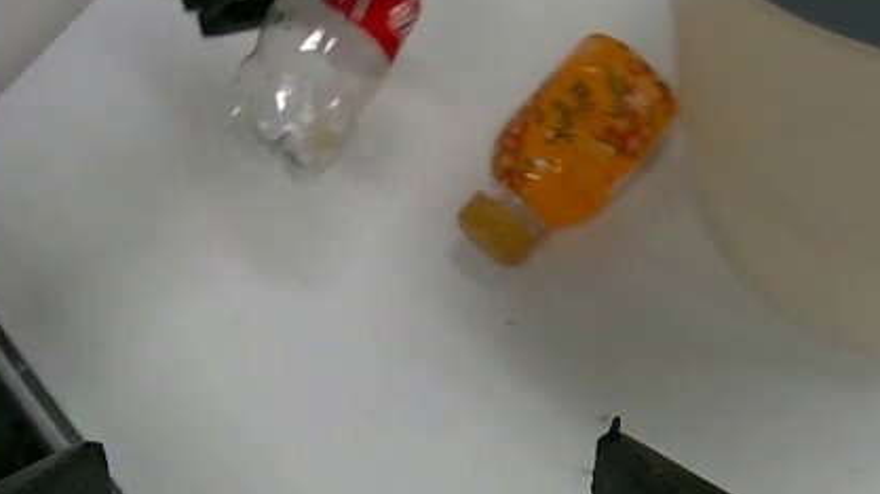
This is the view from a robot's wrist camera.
Q1. Is it at most 37 cm in a straight line from the gripper's fingertips to the yellow cap near 499,226? True or false?
A1. true

Q2. Would the bin near 866,62 be too far away for the gripper fingertips to reach if they can move at most 24 cm in a straight line? True or false?
A2. false

Q3. Where is the yellow cap near 499,226 vertically in the frame compared to the bottle near 598,115, up or down?
A3. down

Q4. gripper too close to the bottle near 598,115. which way should it move sideways, left or right?
A4. left

Q5. Is the gripper's fingertip position past the bottle near 598,115 after moving 10 cm forward? True or false?
A5. false

